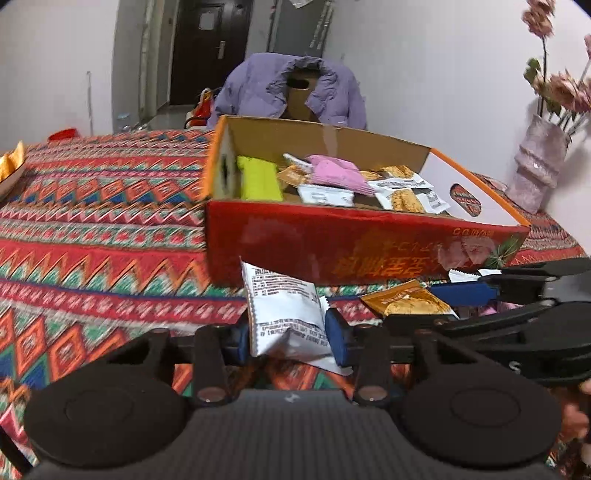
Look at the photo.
<question>Work out how far the tablecloth at (92, 222) is from the camera's viewpoint. (Unit: centimeters) Digits only.</question>
<answer>21.4</answer>
<question>Which one is more distant from the lens: the white snack packet at (284, 306) or the open red cardboard box at (332, 251)?</question>
<answer>open red cardboard box</answer>
<question>the depth at point (224, 20) (centimeters)? Digits only.</question>
<answer>308.3</answer>
<question>Under 50 cm from the camera, the purple jacket at (255, 86)?</question>
<answer>No.</answer>
<question>Which one is less deep in the scene, point (492, 378) or point (108, 303)?</question>
<answer>point (492, 378)</answer>
<question>In this image, which is closer: point (360, 313) or point (59, 190)?</question>
<answer>point (360, 313)</answer>
<question>Report the depth value at point (317, 146). (Unit: centimeters) Digits only.</question>
<answer>35.9</answer>
<question>What is the distance between the camera and point (352, 69) (centimeters)? Digits only.</question>
<answer>174.0</answer>
